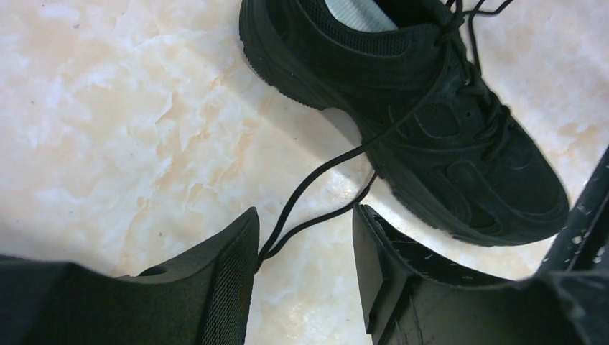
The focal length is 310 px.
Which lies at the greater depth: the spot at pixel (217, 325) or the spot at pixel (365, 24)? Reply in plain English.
Of the pair the spot at pixel (217, 325) and the spot at pixel (365, 24), the one farther out is the spot at pixel (365, 24).
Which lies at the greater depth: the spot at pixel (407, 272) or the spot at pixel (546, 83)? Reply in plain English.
Of the pair the spot at pixel (407, 272) and the spot at pixel (546, 83), the one farther out is the spot at pixel (546, 83).
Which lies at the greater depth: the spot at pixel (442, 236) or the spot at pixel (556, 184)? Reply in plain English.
Of the pair the spot at pixel (442, 236) and the spot at pixel (556, 184), the one farther out is the spot at pixel (442, 236).
